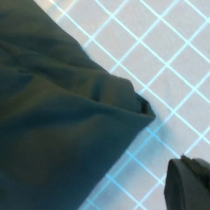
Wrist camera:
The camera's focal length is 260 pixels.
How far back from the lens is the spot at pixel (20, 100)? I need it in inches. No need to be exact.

12

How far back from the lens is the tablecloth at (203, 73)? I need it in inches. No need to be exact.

14

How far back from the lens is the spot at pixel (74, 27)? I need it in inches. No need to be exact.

14

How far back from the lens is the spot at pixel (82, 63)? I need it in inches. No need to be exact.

13

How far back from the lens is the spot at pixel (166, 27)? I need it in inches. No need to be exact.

14

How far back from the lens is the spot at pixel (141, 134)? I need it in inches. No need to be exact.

14

